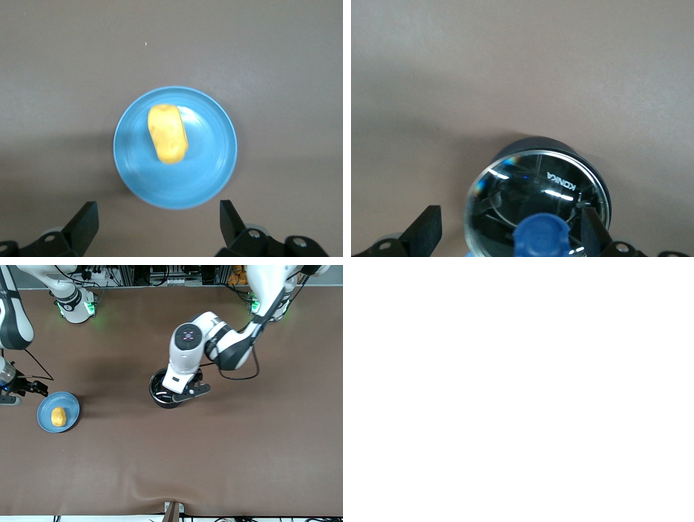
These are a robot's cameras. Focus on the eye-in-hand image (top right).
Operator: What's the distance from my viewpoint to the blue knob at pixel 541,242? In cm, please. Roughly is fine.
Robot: 23 cm.
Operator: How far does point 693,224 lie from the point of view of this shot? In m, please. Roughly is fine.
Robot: 0.37 m.
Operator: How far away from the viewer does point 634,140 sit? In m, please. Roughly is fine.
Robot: 0.35 m.
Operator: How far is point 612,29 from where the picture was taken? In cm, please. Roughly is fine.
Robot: 32 cm.
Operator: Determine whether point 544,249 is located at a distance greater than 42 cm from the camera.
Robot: Nope.
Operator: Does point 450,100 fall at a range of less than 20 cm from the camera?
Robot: Nope.
